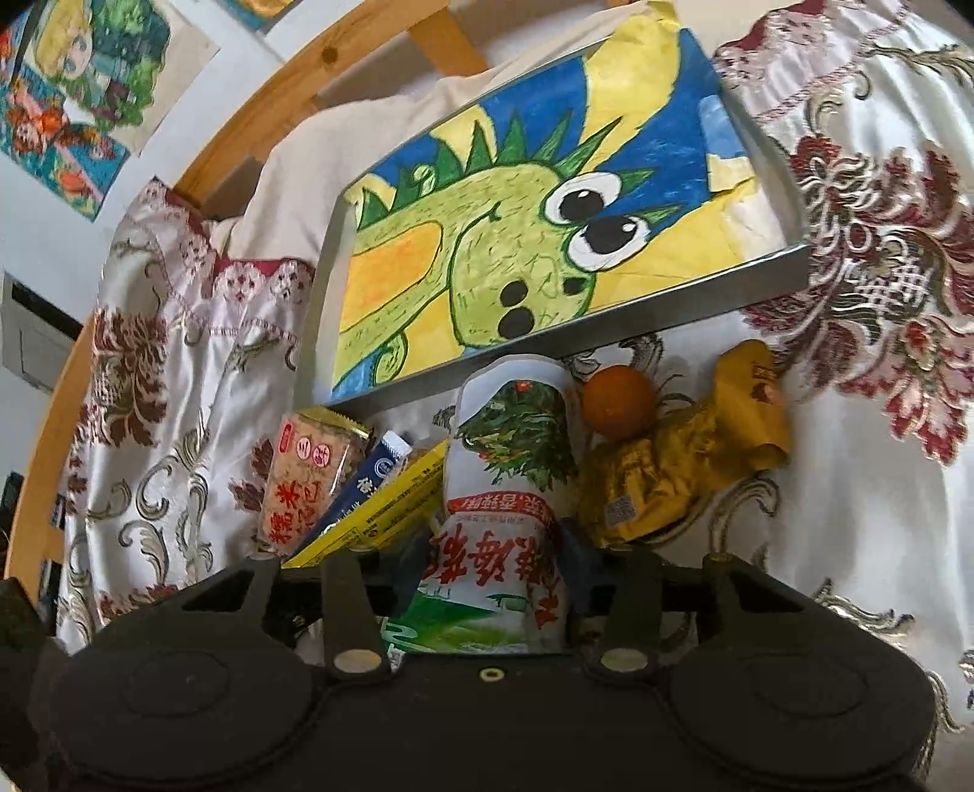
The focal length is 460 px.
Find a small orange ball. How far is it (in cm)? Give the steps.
Position in the image: (616, 397)
Endpoints: (618, 365), (618, 440)
Size in pixels = 440 − 365 = 75 px
Real size ≈ 3.4 cm
Distance = focal length × real size / size in pixels = 460 × 3.4 / 75 = 20.9 cm
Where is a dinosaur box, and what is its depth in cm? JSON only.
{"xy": [596, 201], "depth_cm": 25.8}
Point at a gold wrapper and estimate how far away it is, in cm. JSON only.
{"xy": [640, 485], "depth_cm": 17.6}
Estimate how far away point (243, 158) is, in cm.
45.9
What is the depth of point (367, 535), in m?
0.18
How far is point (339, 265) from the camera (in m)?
0.40
